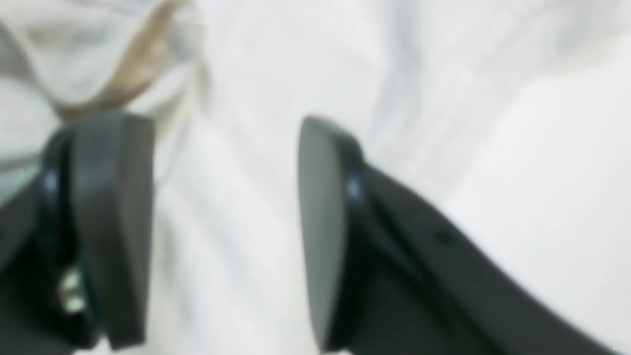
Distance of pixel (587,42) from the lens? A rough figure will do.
Approximately 20 centimetres

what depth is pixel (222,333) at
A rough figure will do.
Approximately 16 centimetres

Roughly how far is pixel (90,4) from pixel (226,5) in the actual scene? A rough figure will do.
Approximately 3 centimetres

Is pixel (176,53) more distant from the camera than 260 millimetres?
No

